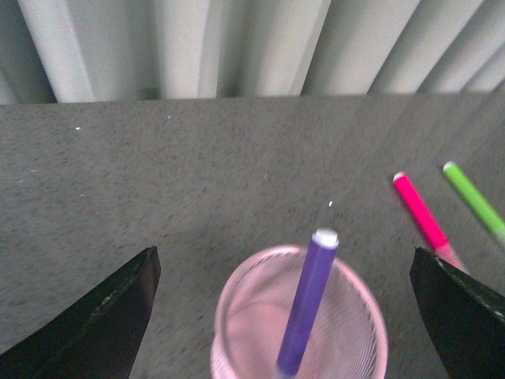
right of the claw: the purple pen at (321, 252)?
yes

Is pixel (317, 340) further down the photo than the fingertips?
yes

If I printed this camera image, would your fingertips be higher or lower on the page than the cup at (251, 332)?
higher

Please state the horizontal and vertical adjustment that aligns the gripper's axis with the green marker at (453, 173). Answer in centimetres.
right: 27 centimetres; down: 12 centimetres

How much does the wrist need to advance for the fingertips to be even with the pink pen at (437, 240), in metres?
0.20 metres

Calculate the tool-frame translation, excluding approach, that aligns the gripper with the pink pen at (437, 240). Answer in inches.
right: 8 inches; down: 6 inches

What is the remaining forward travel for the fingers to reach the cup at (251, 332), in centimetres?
8 centimetres

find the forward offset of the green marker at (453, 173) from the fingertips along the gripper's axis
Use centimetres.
31 centimetres

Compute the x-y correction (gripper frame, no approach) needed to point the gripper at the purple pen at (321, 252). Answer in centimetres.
right: 3 centimetres; down: 4 centimetres

